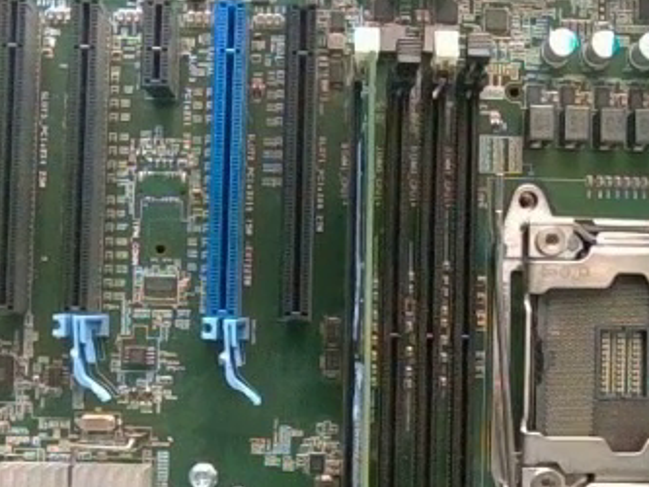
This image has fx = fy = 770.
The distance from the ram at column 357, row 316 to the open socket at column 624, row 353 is 3 inches.
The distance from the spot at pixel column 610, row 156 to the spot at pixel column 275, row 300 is 4 inches.
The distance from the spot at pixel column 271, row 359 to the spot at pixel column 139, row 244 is 2 inches.
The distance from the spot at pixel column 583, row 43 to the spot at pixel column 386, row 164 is 3 inches.
